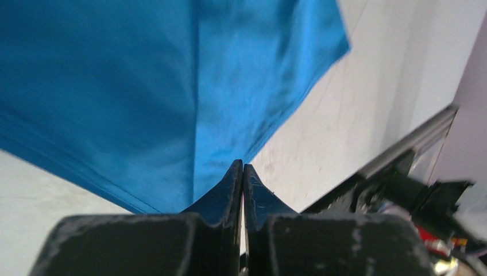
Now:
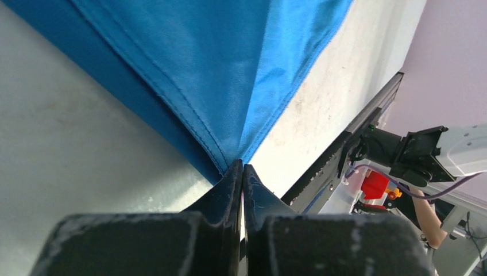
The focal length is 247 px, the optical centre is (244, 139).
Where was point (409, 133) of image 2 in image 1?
[437, 183]
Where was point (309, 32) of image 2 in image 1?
[264, 119]
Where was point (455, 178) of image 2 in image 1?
[480, 241]
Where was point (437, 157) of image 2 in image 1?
[455, 215]
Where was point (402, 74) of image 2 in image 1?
[457, 108]
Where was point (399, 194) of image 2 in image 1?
[465, 240]
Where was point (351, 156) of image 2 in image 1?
[366, 199]
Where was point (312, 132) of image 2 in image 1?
[297, 184]
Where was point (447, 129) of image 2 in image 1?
[473, 185]
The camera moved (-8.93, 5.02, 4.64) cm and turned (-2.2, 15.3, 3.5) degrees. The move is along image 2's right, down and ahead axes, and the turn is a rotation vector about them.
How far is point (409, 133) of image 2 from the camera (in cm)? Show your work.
Same point in image 1: (437, 183)
Lens distortion: small
With the camera's turn undone = (437, 183) rotated by (2.2, -15.3, -3.5) degrees = (348, 159)
Disparity in x = 348 - 409 = -61 px
Pixels from centre = 348 - 244 = 104 px
Depth = (focal length * move right - pixels from centre * move ahead) / disparity = (247 * (-8.93) - 104 * 4.64) / (-61) = (-2205.71 - 482.56) / (-61) = -2688.27 / (-61) = 44.1 cm
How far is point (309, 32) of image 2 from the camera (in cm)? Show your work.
Same point in image 1: (264, 119)
Lens distortion: small
With the camera's turn undone = (264, 119) rotated by (2.2, -15.3, -3.5) degrees = (196, 110)
Disparity in x = 196 - 309 = -113 px
Pixels from centre = 196 - 244 = -48 px
Depth = (focal length * move right - pixels from centre * move ahead) / disparity = (247 * (-8.93) - (-48) * 4.64) / (-113) = (-2205.71 - (-222.72)) / (-113) = -1982.99 / (-113) = 17.5 cm
